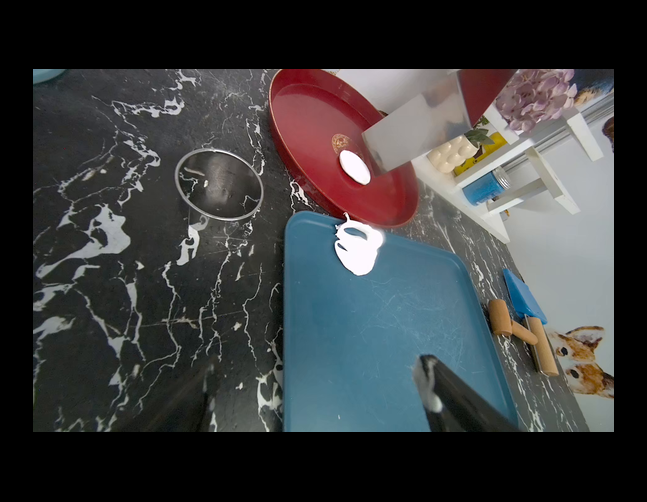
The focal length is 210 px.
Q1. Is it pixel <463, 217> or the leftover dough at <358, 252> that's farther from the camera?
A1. As for pixel <463, 217> and the leftover dough at <358, 252>, the farther away is pixel <463, 217>.

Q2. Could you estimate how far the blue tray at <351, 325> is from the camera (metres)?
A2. Looking through the camera, the blue tray at <351, 325> is about 0.236 m away.

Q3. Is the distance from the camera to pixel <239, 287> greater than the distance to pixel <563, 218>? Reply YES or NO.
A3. NO

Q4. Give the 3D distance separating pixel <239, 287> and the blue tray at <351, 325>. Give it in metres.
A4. Pixel <239, 287> and the blue tray at <351, 325> sit about 0.126 m from each other.

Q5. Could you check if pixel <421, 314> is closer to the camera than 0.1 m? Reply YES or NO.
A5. NO

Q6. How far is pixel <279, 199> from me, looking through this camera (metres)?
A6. The range from the camera to pixel <279, 199> is 0.253 m.

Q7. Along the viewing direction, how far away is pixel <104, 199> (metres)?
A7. The distance from the camera to pixel <104, 199> is 0.161 m.

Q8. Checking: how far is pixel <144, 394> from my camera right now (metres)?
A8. Pixel <144, 394> appears at a camera distance of 0.136 m.

